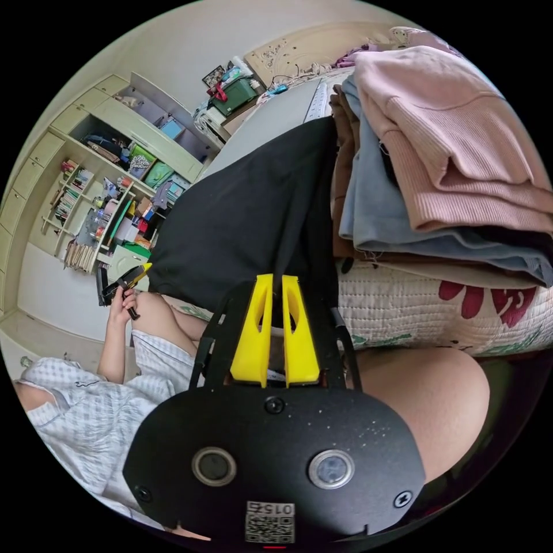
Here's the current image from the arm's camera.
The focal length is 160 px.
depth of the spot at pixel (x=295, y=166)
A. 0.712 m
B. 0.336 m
B
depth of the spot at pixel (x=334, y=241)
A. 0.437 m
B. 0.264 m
B
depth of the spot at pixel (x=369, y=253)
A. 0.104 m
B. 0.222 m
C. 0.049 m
B
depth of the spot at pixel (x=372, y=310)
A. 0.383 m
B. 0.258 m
B
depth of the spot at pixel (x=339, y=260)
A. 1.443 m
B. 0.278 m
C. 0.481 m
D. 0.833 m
B
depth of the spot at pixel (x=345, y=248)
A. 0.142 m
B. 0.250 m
B
